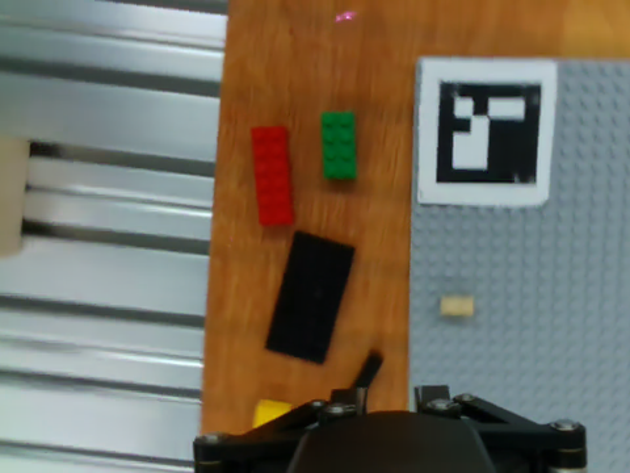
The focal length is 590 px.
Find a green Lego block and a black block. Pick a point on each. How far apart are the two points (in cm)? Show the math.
Green Lego block: pixel (337, 120), depth ≈ 28.6 cm
Black block: pixel (319, 260), depth ≈ 30.1 cm
Gap across the image ≈ 6.9 cm
Depth gap = 30.1 − 28.6 = 1.5 cm
Total distance = √(gap across the image² + depth gap²) = √(6.9² + 1.5²) = 7.1 cm
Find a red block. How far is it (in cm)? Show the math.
Position in the image: (273, 184)
Edge pixels: (268, 128), (276, 225)
Span in the image = √((276 − 268)² + (225 − 128)²) = 97 px
True span ≈ 4.7 cm
Distance = focal length × true span / span in the image = 590 × 4.7 / 97 = 28.6 cm
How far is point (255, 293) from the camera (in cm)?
31.0
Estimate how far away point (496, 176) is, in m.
0.296
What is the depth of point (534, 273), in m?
0.303
